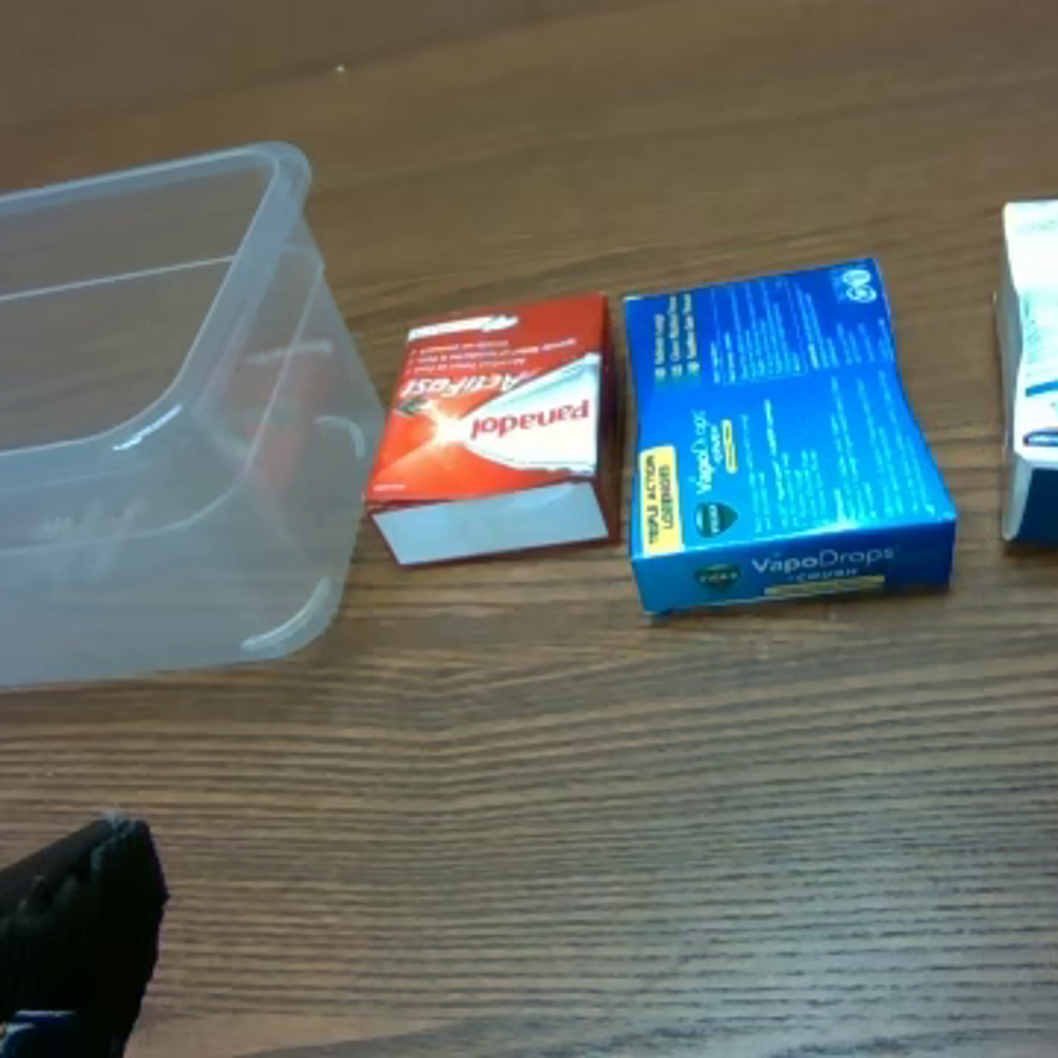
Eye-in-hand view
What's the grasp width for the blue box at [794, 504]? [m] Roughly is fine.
roughly 0.08m

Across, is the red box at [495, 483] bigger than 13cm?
no

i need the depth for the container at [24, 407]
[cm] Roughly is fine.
Roughly 36cm.

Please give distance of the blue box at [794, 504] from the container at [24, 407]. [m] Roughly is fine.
0.29m or so.

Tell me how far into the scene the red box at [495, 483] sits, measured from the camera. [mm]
275mm.

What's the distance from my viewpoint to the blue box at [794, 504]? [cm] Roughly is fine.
Looks like 24cm.

